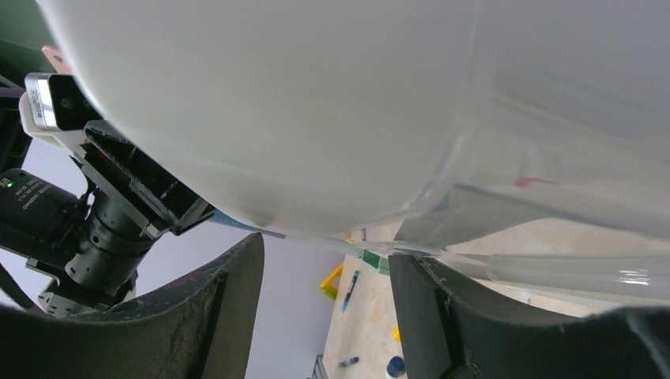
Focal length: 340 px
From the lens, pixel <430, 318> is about 0.09 m away.
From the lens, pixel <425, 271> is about 0.10 m away.
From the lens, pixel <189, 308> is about 0.07 m away.
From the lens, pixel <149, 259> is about 0.93 m away.
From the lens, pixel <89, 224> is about 0.28 m away.
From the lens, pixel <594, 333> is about 0.04 m away.
